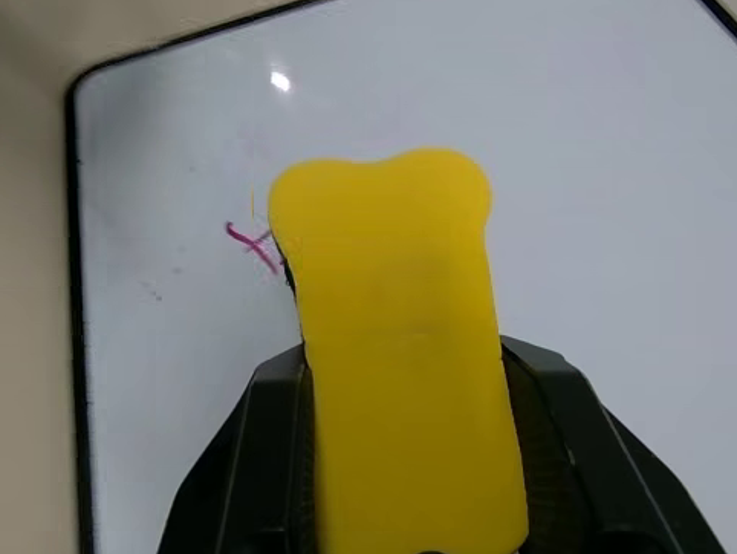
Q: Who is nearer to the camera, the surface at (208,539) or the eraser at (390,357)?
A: The surface at (208,539)
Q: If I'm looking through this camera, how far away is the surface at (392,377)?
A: 0.085 meters
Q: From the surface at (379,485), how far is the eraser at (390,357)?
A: 0.018 meters
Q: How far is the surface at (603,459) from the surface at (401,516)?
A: 0.027 meters
